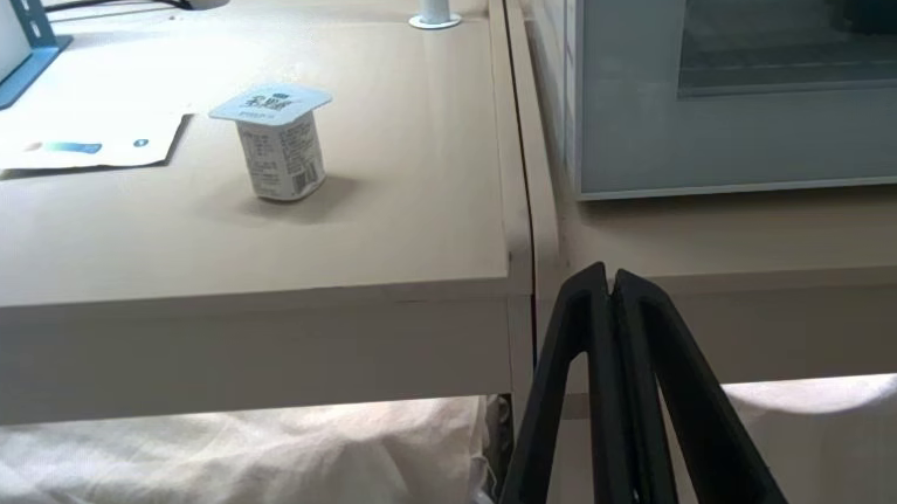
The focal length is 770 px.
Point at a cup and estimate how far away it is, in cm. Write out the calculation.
Location: (277, 143)
Edges: (259, 85), (317, 188)
Size in pixels = sqrt((317 - 259)**2 + (188 - 85)**2) = 118 px
True size ~ 7.7 cm
Depth = focal length * true size / size in pixels = 770 * 7.7 / 118 = 50.2 cm
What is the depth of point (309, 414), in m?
0.756
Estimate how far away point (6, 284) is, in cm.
46.0
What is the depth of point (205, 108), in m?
0.659
